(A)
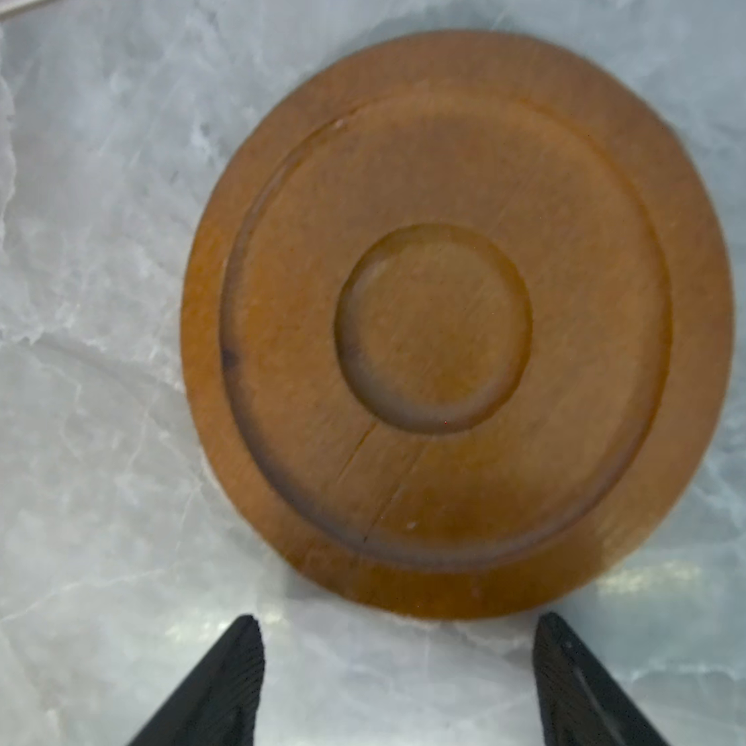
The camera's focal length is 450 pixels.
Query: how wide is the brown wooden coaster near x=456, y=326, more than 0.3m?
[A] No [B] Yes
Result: A
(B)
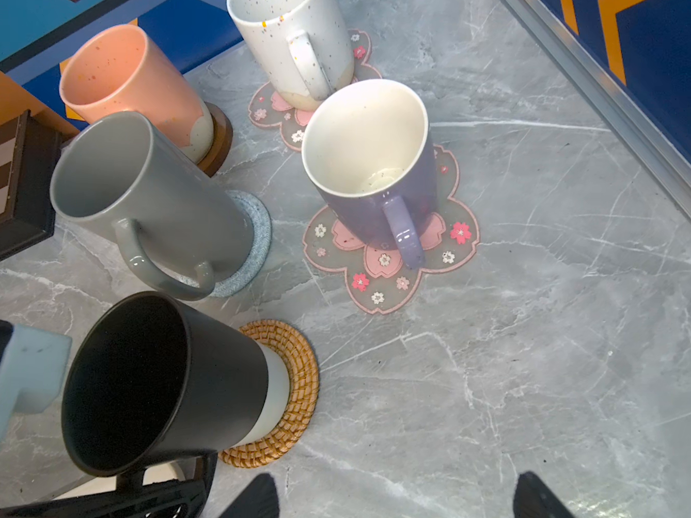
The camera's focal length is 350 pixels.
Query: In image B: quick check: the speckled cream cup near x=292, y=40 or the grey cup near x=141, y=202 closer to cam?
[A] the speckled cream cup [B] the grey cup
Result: B
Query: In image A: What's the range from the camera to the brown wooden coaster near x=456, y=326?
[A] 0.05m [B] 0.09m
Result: B
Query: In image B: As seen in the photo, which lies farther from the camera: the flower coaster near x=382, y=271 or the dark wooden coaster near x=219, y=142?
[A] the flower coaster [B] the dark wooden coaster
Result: B
